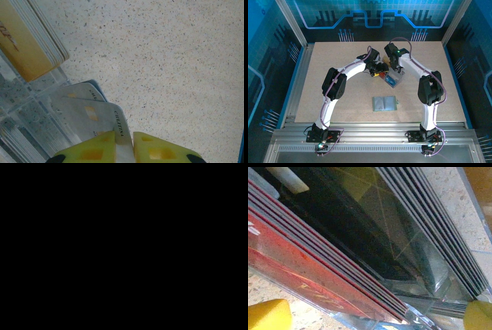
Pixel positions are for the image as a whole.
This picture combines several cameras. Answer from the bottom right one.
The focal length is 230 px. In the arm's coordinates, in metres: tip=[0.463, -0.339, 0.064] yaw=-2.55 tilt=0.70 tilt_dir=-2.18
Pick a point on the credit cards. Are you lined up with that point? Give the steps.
Credit cards: at (361, 222)
Where the gripper would land if lowered vertically: (376, 310)
Offset right in the image: about -0.014 m
Offset up in the image: about 0.041 m
Image right, in the arm's axes = (cos(yaw), sin(yaw)) = (cos(-2.55), sin(-2.55)) = (-0.830, -0.558)
Image up, in the arm's axes = (-sin(yaw), cos(yaw)) = (0.558, -0.830)
Move = offset right * image right + offset up * image up = -0.014 * (-0.830, -0.558) + 0.041 * (0.558, -0.830) = (0.034, -0.026) m
Goal = tip + move = (0.463, -0.339) + (0.034, -0.026) = (0.497, -0.365) m
Length of the move = sqrt(0.034^2 + (-0.026)^2) = 0.043 m
Lined up (within 0.02 m)? 0.043 >= 0.02, so no
